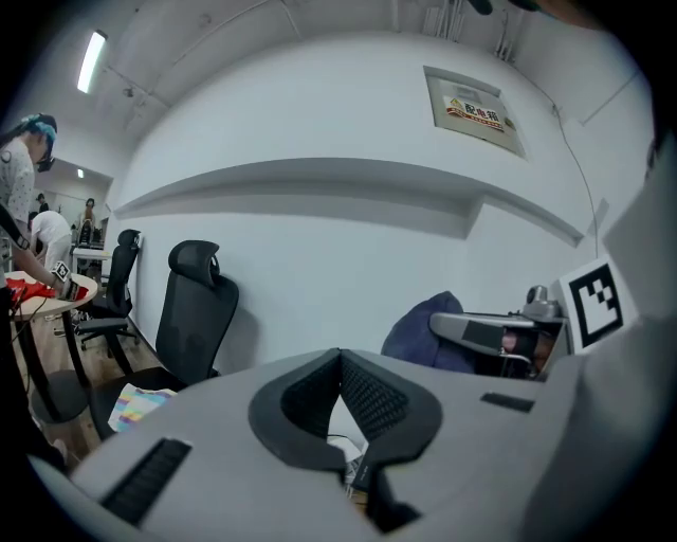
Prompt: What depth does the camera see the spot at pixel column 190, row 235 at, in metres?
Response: Around 0.795 m.

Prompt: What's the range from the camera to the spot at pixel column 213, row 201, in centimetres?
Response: I'd estimate 76.3 cm.

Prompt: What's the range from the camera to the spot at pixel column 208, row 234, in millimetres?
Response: Approximately 757 mm.

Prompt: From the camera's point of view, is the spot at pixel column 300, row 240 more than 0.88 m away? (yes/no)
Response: no

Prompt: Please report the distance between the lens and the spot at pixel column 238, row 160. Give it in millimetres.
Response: It's 524 mm away.

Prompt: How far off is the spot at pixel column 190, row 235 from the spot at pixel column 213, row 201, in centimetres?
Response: Just about 27.5 cm.

